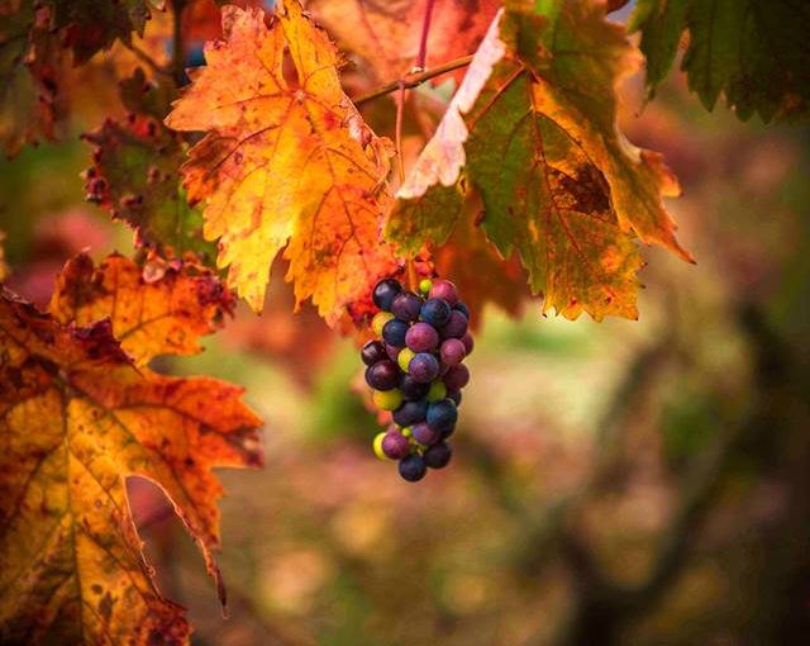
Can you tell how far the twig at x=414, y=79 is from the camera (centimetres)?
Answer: 65.4 cm.
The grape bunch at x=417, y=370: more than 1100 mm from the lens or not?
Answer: No.
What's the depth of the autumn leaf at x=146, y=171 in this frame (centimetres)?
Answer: 70.1 cm.
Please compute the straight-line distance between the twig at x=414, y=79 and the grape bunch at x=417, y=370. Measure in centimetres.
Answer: 15.7 cm.
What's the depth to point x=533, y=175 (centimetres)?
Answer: 63.1 cm.
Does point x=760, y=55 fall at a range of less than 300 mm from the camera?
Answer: No.
